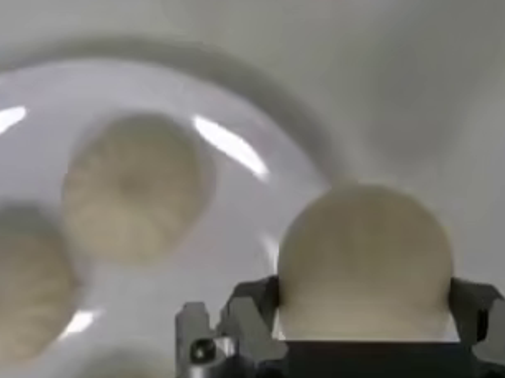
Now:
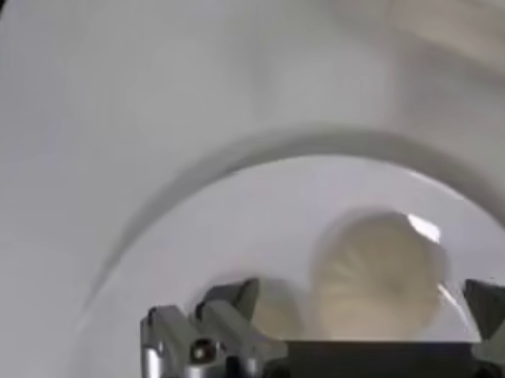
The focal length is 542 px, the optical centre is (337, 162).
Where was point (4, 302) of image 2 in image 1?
out of view
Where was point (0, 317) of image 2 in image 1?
out of view
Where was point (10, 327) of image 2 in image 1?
out of view
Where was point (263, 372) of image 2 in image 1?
on the gripper
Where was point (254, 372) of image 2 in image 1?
on the gripper
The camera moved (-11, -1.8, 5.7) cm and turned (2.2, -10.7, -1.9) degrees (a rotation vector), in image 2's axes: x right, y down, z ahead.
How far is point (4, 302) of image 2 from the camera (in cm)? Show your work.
Match in image 1: out of view, so can't triangulate
Estimated depth ≈ 31.8 cm
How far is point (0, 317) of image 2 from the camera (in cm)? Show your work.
Match in image 1: out of view, so can't triangulate
Estimated depth ≈ 31.7 cm
